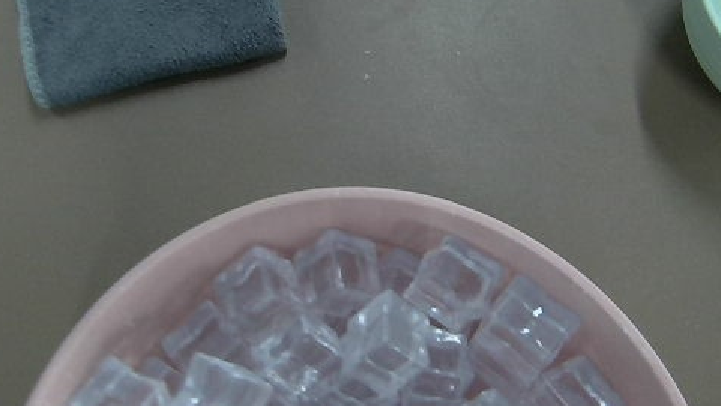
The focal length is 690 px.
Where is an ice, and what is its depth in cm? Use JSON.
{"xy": [454, 286], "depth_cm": 22.7}
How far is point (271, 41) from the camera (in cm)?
33.0
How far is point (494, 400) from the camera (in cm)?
22.7
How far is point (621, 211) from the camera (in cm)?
31.1
